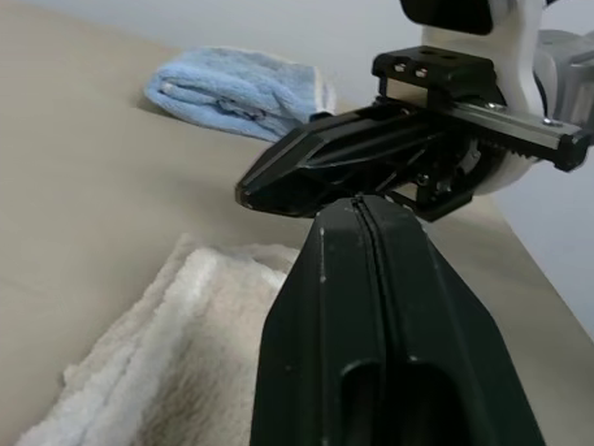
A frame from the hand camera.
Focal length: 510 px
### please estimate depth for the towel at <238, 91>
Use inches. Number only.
16.0

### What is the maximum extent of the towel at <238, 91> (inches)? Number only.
5.9

